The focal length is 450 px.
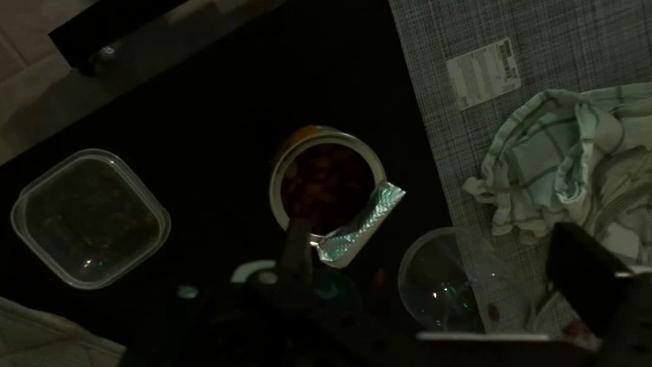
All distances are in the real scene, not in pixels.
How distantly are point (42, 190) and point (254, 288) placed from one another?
28.6 cm

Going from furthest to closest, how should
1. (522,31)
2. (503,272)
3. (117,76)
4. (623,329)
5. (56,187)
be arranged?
1. (117,76)
2. (503,272)
3. (522,31)
4. (56,187)
5. (623,329)

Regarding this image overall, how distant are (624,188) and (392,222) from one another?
21.4 centimetres

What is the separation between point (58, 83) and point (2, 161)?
0.221 meters

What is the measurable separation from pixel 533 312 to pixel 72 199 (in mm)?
429

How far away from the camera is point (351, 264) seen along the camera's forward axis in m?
0.403

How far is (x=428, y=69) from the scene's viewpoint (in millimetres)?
375

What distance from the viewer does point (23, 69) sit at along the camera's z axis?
1011 millimetres

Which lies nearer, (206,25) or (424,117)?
(424,117)

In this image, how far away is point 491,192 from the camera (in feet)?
1.295

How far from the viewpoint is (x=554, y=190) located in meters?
0.357

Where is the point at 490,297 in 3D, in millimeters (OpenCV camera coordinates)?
(160, 111, 427)

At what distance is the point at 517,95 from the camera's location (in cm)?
39.2

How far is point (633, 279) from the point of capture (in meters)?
0.115

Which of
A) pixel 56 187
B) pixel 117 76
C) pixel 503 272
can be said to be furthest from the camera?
pixel 117 76

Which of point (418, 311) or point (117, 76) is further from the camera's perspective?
point (117, 76)

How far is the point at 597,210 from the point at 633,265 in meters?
0.089

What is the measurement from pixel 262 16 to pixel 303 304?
29.8 centimetres

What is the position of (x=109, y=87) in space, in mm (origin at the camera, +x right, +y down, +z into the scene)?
(-490, -218, 1037)

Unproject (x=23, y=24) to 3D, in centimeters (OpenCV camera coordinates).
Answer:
(-64.8, -34.1, 99.2)

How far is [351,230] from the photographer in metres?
0.317

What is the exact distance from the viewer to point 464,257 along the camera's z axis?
1.353 feet

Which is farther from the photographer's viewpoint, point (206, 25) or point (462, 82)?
point (206, 25)
